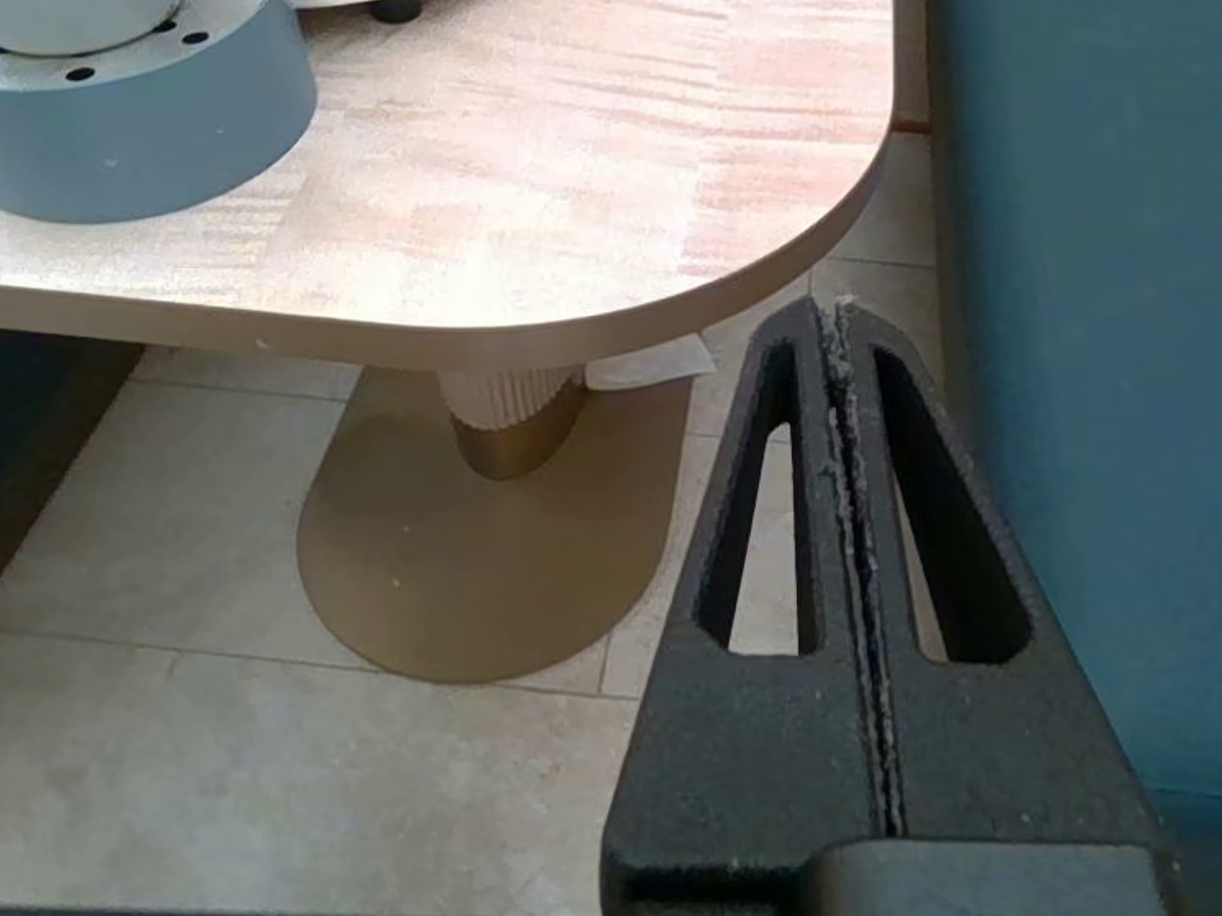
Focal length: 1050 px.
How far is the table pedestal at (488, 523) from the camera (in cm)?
111.4
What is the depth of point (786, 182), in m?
0.359
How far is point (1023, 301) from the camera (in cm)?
73.7
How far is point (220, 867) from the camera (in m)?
0.883
